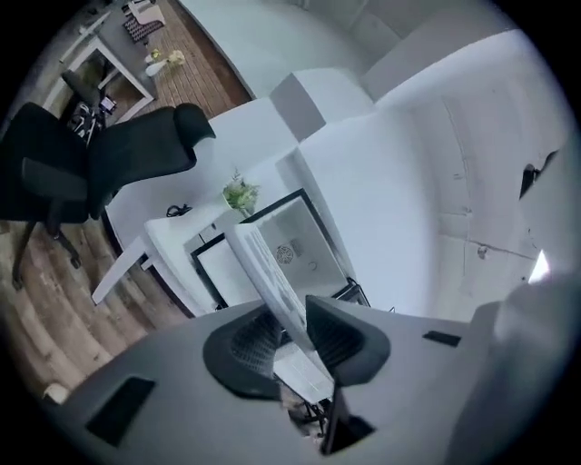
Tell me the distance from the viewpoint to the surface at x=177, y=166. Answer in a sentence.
The surface at x=177, y=166 is at a depth of 464 mm.
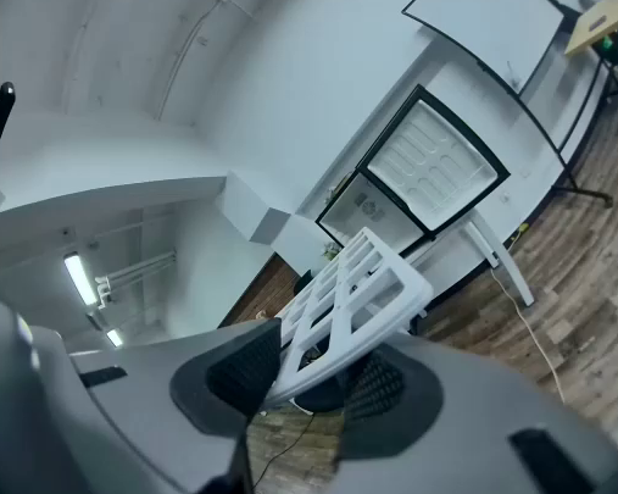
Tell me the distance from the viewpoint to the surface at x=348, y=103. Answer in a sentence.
The surface at x=348, y=103 is at a depth of 986 mm.
